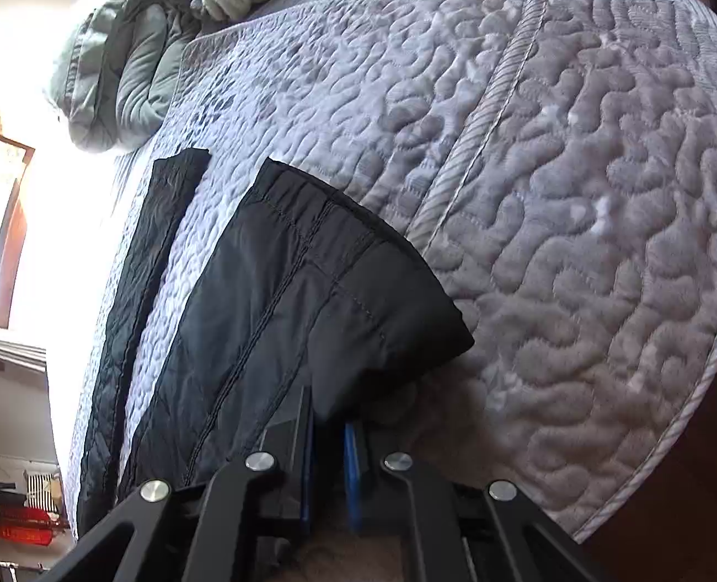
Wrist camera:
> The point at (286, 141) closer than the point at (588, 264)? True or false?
false
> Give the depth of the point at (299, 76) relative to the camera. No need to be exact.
approximately 28 centimetres
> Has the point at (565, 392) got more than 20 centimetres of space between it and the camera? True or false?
false
